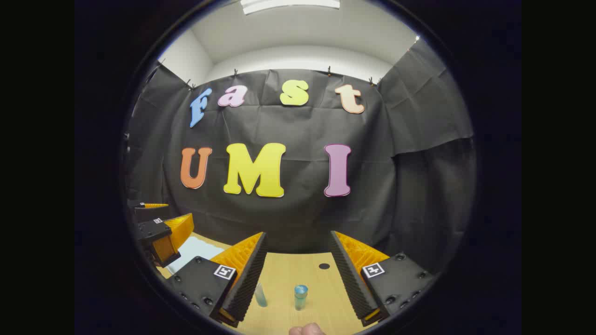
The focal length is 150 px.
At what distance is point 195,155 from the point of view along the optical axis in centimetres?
79.3

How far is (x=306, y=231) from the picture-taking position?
29.18 inches

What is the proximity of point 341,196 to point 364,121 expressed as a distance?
0.569 meters

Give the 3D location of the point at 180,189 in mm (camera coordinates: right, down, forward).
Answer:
(-830, 153, 760)

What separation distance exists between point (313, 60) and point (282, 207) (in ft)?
4.714

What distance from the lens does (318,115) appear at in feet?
2.805

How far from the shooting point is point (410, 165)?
30.75 inches

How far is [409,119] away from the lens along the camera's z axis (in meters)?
0.764

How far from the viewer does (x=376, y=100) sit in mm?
944

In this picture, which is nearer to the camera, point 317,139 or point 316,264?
point 316,264

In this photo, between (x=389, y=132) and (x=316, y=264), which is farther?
(x=389, y=132)

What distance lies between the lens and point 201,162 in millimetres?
779

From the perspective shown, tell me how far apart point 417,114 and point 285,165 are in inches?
38.30

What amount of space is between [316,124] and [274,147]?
298 mm

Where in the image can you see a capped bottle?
(300, 297)

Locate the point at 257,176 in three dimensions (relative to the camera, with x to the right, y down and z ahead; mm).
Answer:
(-224, 39, 757)

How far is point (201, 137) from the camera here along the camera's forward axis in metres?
0.820

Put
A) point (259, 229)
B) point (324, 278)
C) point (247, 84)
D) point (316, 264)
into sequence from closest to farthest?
point (324, 278) → point (316, 264) → point (259, 229) → point (247, 84)
